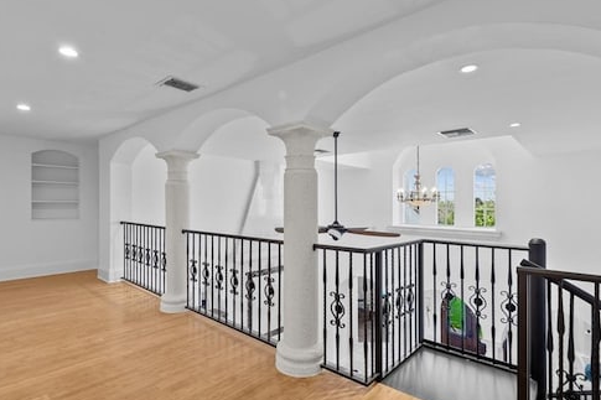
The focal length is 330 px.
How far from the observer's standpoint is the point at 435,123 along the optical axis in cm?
451

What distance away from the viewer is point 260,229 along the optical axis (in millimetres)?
8732

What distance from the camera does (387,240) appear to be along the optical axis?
7366 mm

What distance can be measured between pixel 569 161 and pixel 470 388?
239 inches

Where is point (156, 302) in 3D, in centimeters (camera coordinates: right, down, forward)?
(-200, 144, 454)

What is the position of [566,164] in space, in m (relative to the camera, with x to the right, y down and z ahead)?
(5.19, -0.68, 6.67)

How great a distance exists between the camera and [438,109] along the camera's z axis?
3917 mm

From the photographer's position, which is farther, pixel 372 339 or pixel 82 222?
pixel 82 222

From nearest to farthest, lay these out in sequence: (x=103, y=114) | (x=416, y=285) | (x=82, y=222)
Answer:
(x=416, y=285), (x=103, y=114), (x=82, y=222)

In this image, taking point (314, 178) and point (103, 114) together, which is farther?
point (103, 114)

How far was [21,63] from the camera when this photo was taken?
2.89m

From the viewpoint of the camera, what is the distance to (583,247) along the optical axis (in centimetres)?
648

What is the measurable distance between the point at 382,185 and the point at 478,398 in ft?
25.5

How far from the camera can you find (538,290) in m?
2.47

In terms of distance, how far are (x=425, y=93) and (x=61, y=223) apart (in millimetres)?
6951

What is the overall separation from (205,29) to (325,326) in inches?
95.1

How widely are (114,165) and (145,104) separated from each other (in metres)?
2.25

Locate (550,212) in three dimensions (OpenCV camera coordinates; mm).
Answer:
(5040, 269, 6846)

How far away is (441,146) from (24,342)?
9242mm

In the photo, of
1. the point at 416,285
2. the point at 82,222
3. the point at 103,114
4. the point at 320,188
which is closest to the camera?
the point at 416,285

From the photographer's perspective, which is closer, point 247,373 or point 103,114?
point 247,373

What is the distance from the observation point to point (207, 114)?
371 cm

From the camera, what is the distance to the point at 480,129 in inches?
193
